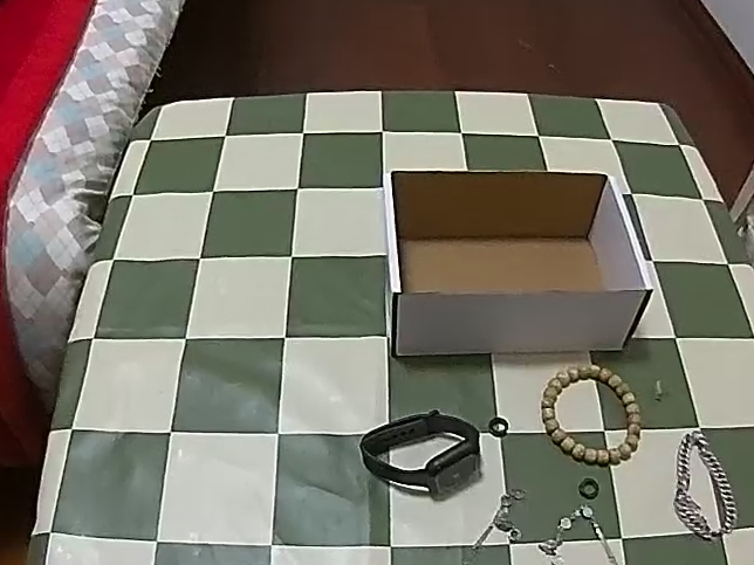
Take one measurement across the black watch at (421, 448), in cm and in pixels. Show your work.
True size ≈ 5.5 cm
Edges: (413, 416), (434, 497)
Size in the image = √((434 - 413)² + (497 - 416)²) = 84 px
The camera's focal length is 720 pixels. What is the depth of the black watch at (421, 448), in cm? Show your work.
Depth = focal length · true size / size in the image = 720 · 5.5 / 84 = 47.1 cm
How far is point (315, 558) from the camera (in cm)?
43.6
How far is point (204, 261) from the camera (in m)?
0.569
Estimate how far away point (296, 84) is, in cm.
142.3
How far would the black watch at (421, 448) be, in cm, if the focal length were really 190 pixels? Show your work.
Depth = focal length · true size / size in the image = 190 · 5.5 / 84 = 12.4 cm
